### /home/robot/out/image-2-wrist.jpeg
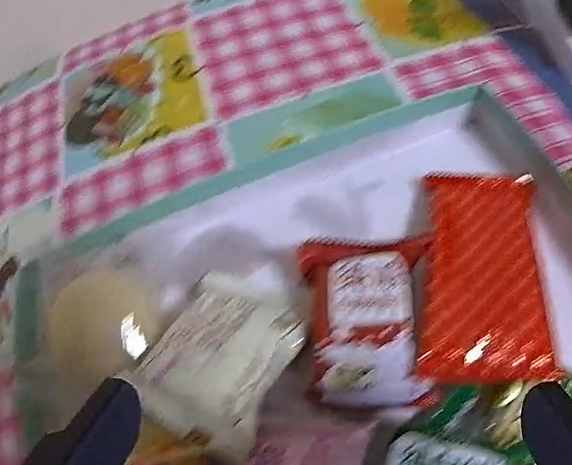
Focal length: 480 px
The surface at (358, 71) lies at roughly 31cm from the camera.
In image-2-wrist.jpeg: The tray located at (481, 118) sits 26cm from the camera.
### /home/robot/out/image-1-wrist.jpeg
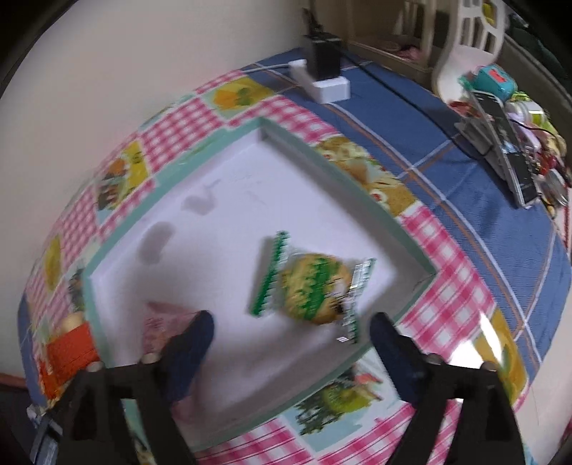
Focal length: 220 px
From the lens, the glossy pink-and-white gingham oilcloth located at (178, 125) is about 27cm away.
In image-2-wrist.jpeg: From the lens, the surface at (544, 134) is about 25cm away.
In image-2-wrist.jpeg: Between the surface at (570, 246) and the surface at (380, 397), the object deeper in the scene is the surface at (570, 246).
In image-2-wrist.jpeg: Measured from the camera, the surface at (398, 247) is 21cm away.
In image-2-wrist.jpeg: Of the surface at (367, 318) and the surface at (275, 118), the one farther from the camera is the surface at (275, 118).
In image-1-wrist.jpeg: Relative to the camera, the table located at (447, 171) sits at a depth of 19cm.
